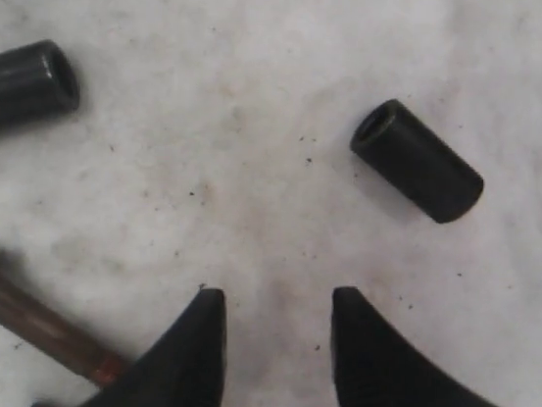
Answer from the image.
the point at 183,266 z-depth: 14.0 centimetres
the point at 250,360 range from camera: 14.9 centimetres
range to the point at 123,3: 12.2 centimetres
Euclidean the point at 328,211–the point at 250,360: 5.2 centimetres
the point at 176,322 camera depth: 9.7 centimetres
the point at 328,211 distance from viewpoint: 14.0 centimetres
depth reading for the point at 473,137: 13.9 centimetres
